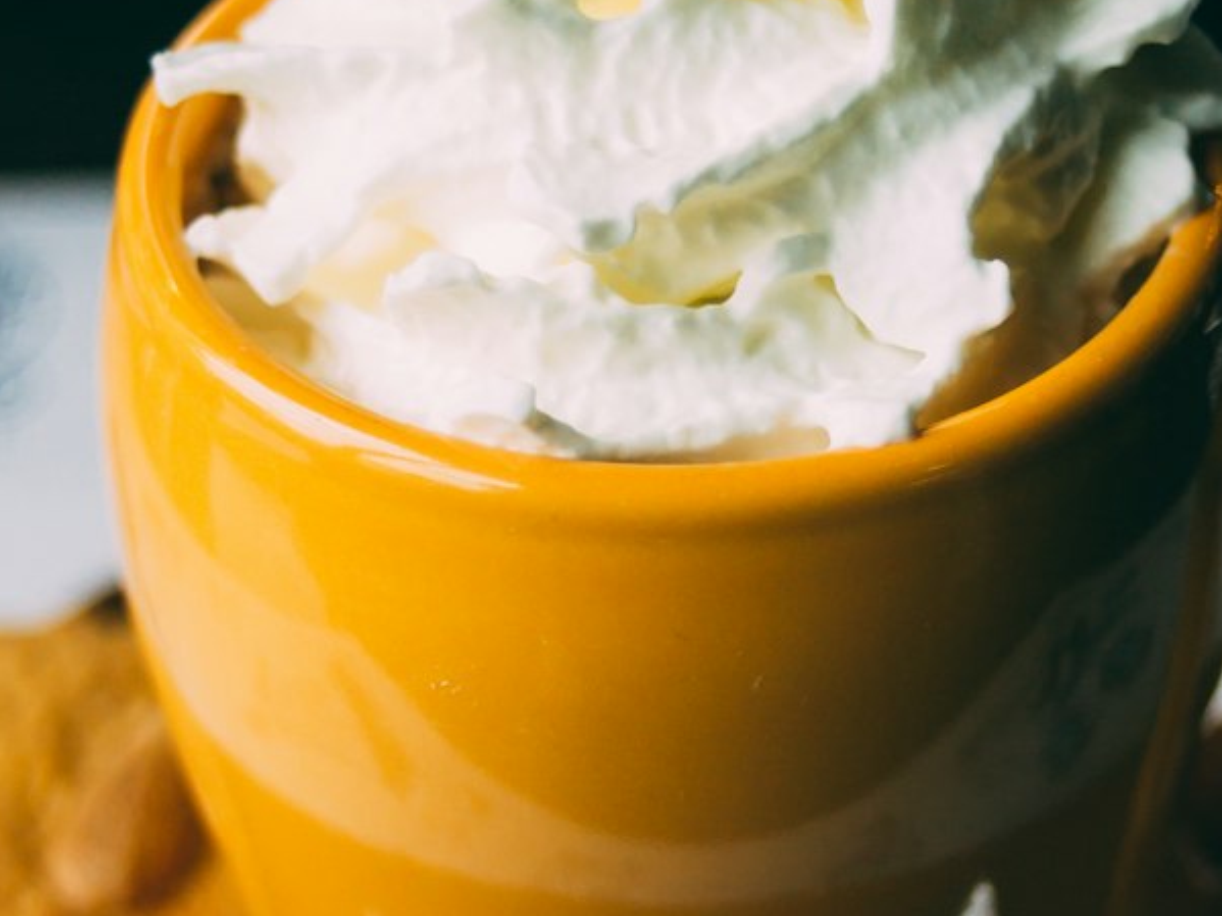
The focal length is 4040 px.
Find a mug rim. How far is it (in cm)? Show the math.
Position in the image: (692, 472)
Edge pixels: (149, 288), (1141, 380)
Size in pixels = √((1141 − 149)² + (380 − 288)²) = 996 px
Physical size ≈ 6.9 cm
Depth = focal length × physical size / size in pixels = 4040 × 6.9 / 996 = 28.0 cm
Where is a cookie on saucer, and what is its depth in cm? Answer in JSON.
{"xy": [27, 870], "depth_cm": 34.9}
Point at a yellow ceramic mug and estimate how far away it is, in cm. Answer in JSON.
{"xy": [792, 747], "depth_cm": 28.0}
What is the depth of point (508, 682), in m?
0.279
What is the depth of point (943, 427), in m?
0.275
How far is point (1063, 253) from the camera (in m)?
0.294
